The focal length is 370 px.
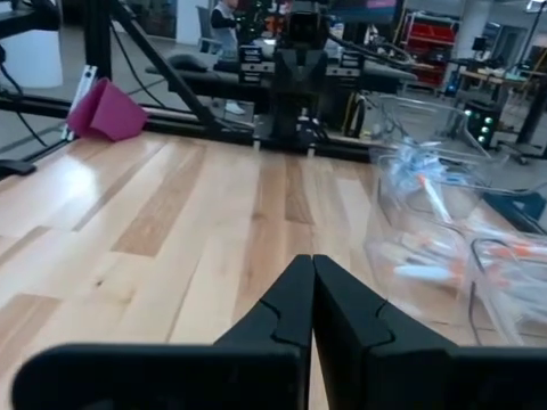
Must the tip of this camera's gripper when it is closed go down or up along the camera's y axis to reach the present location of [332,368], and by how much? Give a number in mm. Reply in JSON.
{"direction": "down", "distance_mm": 17}

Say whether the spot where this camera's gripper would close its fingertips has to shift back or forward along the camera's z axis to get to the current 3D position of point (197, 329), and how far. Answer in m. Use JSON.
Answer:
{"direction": "forward", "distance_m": 0.186}

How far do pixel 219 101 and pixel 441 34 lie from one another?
175.52 inches

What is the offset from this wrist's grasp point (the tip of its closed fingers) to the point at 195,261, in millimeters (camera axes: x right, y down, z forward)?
(-91, 38, 266)

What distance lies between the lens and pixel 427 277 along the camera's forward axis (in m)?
0.39

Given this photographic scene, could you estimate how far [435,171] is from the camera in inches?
24.26

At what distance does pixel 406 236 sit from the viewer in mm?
452

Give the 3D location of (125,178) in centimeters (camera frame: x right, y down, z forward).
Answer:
(-20.9, -3.8, 52.5)

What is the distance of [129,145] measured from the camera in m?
0.65

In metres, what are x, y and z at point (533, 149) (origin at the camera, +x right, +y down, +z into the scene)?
(3.327, -0.706, 4.647)

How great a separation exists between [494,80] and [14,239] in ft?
17.51

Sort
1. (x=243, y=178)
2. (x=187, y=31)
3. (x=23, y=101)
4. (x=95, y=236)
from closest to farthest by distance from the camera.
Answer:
(x=95, y=236) → (x=243, y=178) → (x=23, y=101) → (x=187, y=31)

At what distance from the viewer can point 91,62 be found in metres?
0.68

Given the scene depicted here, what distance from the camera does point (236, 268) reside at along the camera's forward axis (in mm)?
375

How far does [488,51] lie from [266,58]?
16.200 feet

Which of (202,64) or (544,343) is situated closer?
(544,343)

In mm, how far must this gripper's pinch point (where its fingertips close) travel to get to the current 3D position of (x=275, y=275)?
271

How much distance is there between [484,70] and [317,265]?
5.37 m

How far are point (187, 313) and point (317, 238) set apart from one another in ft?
0.64

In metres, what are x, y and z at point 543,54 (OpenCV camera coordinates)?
(3.179, -1.781, 4.289)

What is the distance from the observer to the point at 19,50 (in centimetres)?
381.5

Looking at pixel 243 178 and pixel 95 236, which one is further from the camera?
pixel 243 178

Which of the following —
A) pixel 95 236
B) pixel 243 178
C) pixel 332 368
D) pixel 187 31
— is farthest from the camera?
pixel 187 31

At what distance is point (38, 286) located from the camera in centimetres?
31.0

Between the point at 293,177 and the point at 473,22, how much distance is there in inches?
192.29

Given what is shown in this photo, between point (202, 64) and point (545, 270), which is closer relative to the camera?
point (545, 270)

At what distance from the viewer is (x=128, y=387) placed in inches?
1.42
